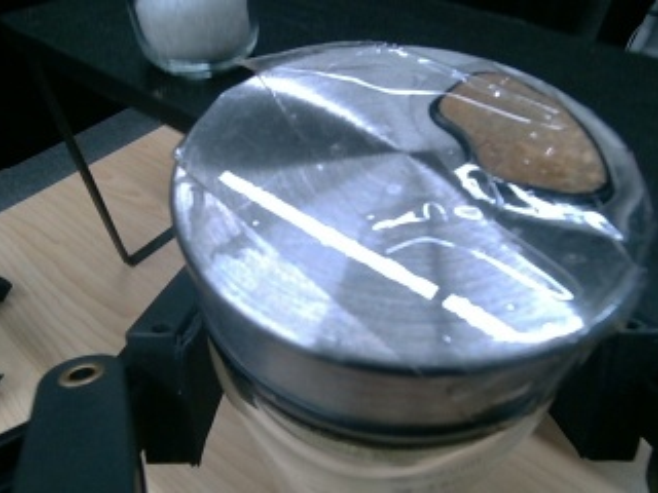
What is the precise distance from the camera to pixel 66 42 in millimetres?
251

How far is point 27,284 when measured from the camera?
1.324 feet

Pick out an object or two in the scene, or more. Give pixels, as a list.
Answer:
- jar lid (410, 255)

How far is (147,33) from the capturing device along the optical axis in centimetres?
20.6

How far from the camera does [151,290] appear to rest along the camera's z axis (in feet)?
1.313

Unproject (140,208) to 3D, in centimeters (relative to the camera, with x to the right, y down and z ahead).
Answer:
(-20.0, -4.0, 47.5)

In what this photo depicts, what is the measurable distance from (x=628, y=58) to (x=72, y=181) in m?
0.525

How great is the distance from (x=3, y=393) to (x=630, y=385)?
40.2 centimetres

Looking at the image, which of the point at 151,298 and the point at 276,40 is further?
the point at 151,298

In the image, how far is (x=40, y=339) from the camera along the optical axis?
0.364m

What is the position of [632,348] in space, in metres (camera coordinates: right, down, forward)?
(0.048, 0.016, 0.069)

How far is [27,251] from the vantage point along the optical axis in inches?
16.96

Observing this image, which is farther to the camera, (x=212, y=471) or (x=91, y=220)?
(x=91, y=220)

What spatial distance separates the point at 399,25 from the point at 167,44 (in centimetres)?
14.4

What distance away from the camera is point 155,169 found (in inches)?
20.51

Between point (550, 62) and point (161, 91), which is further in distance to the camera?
point (550, 62)

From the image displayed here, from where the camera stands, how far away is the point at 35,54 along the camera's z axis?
263 millimetres
